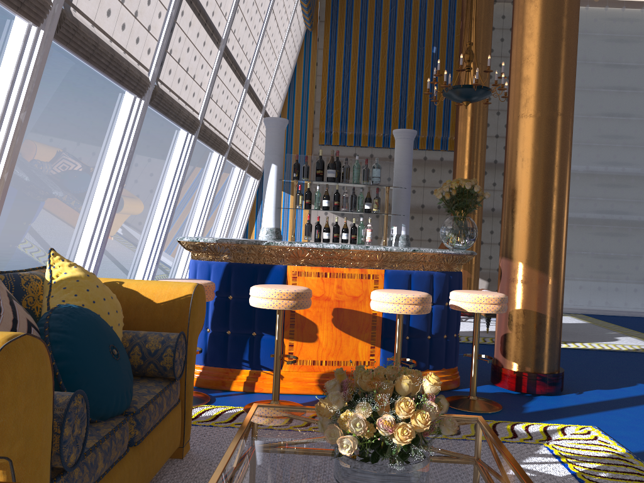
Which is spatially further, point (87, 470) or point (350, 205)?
point (350, 205)

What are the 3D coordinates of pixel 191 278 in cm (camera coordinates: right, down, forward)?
(-103, 22, 402)

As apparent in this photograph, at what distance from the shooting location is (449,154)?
414 inches

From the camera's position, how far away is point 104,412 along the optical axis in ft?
6.20

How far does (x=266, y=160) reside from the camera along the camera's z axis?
5166mm

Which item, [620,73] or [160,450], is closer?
[160,450]

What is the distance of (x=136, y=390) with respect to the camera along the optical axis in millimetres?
2283

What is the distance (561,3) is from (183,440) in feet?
13.0

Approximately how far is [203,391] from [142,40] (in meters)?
2.64

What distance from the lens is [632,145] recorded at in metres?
10.3

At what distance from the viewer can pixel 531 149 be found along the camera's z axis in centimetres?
422

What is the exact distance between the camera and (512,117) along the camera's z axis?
436 cm

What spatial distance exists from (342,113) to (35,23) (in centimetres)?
775

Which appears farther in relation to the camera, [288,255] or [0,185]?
[288,255]

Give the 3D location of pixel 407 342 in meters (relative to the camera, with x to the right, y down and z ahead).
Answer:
(0.54, 0.69, 4.07)

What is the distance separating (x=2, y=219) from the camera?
68.7 ft

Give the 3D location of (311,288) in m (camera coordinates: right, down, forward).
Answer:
(-0.16, 0.29, 3.93)

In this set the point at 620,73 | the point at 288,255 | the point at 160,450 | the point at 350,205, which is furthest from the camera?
the point at 620,73

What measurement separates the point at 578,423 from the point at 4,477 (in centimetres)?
333

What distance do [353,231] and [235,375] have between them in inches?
74.0

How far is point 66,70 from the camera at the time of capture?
895 inches

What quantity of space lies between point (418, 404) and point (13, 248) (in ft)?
76.6

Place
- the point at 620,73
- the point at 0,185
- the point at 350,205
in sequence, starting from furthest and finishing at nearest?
the point at 620,73
the point at 350,205
the point at 0,185
